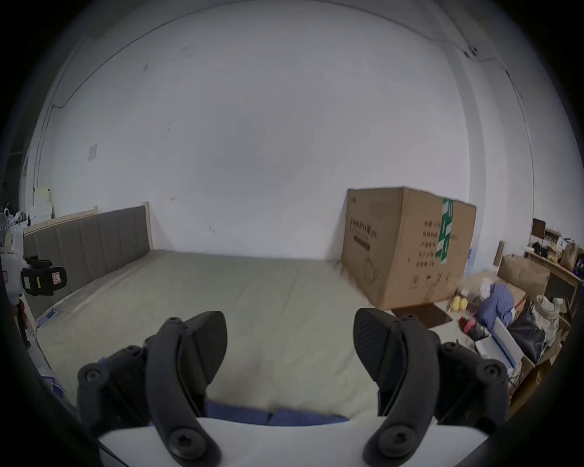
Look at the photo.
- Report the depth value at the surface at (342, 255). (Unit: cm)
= 117.1
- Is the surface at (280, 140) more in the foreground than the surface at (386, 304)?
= no
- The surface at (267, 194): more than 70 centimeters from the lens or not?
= yes
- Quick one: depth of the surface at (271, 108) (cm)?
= 95.6
